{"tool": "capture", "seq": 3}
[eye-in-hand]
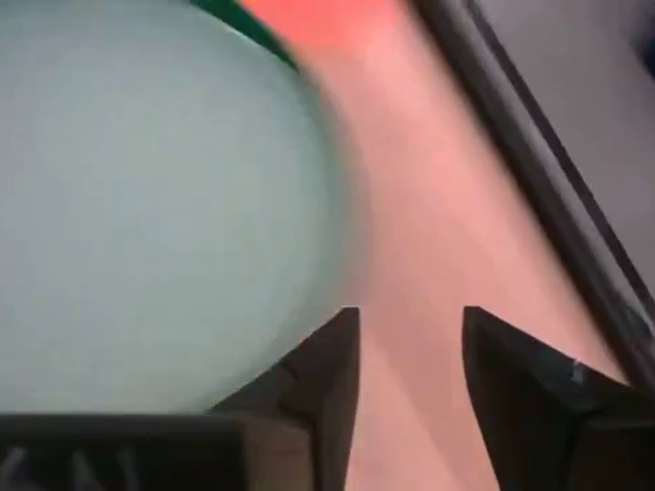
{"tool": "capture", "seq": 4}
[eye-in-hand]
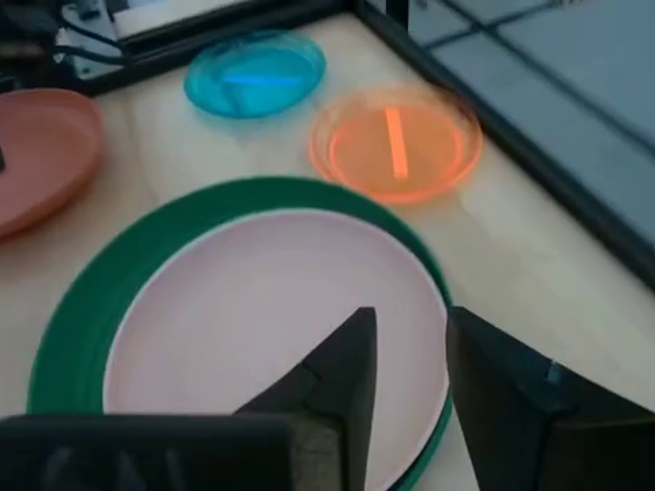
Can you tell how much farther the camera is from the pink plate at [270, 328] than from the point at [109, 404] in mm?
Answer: The depth gap between the point at [109, 404] and the farther pink plate at [270, 328] is 52 mm.
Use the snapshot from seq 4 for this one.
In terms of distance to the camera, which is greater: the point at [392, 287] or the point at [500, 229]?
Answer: Comparing how far the point at [392, 287] and the point at [500, 229] are from the camera, the farther is the point at [500, 229].
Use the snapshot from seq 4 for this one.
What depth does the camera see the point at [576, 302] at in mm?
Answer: The point at [576, 302] is at a depth of 299 mm.
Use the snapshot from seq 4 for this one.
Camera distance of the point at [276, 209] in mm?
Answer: The distance between the camera and the point at [276, 209] comes out to 347 mm.
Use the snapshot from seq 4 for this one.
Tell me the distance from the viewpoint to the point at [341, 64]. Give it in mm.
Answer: Looking through the camera, the point at [341, 64] is about 498 mm away.
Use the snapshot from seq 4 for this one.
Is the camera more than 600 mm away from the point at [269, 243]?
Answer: no
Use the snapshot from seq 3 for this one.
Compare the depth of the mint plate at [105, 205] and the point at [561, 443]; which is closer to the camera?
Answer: From the camera's viewpoint, the closer of the mint plate at [105, 205] and the point at [561, 443] is the point at [561, 443].
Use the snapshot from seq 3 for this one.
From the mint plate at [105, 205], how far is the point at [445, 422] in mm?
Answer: Measured point to point, the mint plate at [105, 205] and the point at [445, 422] are 219 mm apart.
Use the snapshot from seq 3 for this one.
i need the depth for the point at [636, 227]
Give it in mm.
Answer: The distance between the lens and the point at [636, 227] is 355 mm.
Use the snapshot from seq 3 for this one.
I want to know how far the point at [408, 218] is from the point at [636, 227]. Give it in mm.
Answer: Straight-line distance, the point at [408, 218] to the point at [636, 227]: 219 mm.
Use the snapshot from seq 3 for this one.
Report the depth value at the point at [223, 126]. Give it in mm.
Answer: By my estimate, the point at [223, 126] is 226 mm from the camera.
